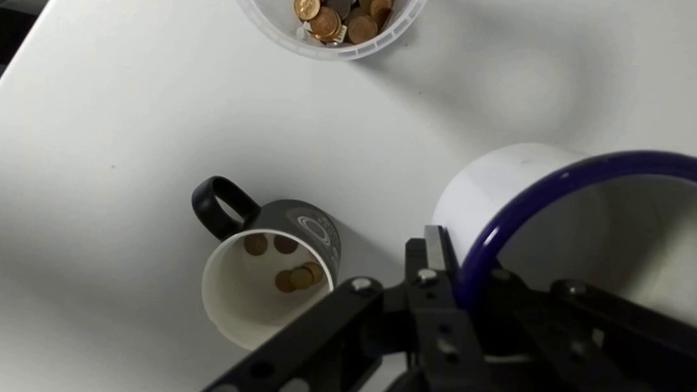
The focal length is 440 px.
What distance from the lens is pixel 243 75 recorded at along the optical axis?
1.145 ft

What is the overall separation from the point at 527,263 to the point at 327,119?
0.204 meters

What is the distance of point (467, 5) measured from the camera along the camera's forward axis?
13.05 inches

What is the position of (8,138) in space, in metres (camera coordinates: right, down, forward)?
(-0.280, -0.047, 0.369)

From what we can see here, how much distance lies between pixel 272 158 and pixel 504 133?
189 millimetres

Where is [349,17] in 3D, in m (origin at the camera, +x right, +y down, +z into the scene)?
(0.001, -0.130, 0.320)

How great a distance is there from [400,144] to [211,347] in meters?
0.250

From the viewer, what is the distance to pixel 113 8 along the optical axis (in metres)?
0.343

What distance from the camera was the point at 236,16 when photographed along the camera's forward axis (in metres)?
0.340

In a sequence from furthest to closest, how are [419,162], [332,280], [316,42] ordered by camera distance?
[419,162] > [316,42] > [332,280]

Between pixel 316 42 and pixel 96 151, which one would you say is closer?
pixel 316 42

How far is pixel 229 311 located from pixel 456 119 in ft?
0.740

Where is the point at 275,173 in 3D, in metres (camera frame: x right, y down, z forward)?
(-0.060, -0.018, 0.365)

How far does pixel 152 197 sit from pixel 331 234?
0.157 m

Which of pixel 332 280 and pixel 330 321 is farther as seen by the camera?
pixel 332 280

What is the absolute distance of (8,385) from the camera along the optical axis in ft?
1.379

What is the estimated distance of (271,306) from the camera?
358 mm

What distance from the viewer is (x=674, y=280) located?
16.3 cm

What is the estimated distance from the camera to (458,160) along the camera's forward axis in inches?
14.03

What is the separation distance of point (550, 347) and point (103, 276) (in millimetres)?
399

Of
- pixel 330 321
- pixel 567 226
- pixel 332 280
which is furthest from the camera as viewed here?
pixel 332 280

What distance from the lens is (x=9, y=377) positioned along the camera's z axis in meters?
0.418

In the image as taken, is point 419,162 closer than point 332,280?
No
